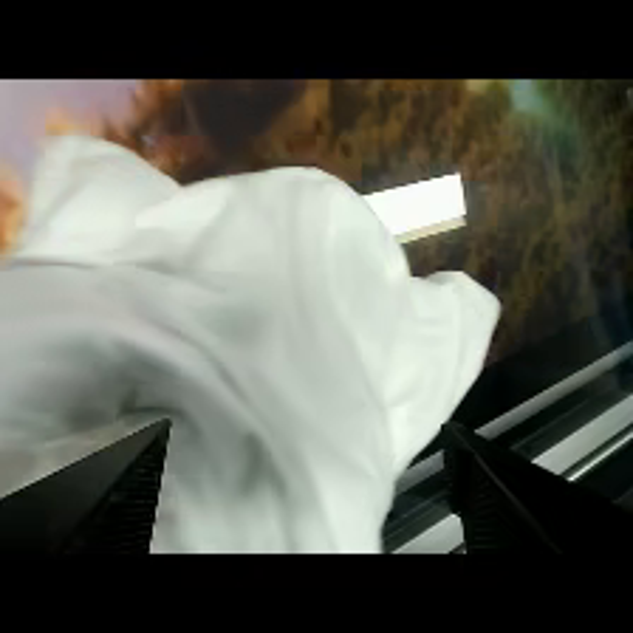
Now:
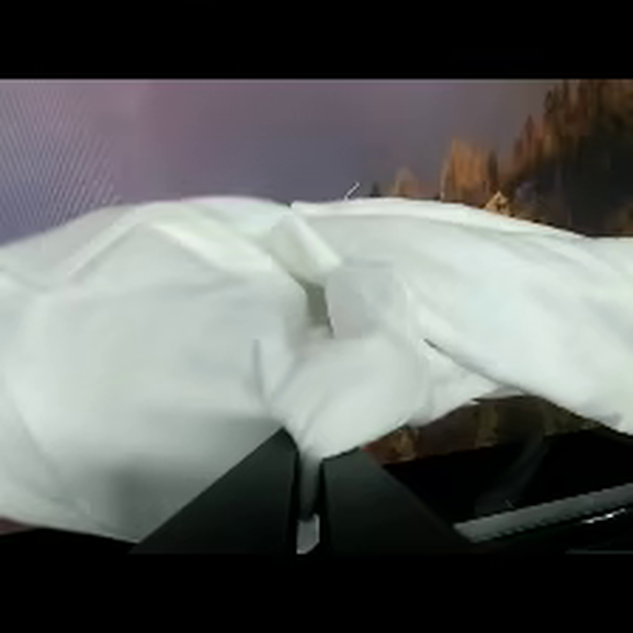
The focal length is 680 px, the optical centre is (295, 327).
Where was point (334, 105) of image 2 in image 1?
out of view
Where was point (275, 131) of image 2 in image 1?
out of view
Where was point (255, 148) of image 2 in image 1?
out of view
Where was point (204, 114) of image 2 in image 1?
out of view
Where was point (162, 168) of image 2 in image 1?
out of view
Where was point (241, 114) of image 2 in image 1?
out of view
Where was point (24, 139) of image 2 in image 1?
out of view
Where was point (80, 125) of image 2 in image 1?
out of view
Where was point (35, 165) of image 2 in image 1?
out of view
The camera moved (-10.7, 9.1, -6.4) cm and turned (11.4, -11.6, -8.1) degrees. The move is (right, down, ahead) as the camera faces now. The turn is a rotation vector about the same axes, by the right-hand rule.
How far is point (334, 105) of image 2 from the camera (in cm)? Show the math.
In image 1: out of view, so can't triangulate
Estimated depth ≈ 33.0 cm
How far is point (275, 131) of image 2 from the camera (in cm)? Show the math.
In image 1: out of view, so can't triangulate
Estimated depth ≈ 31.9 cm
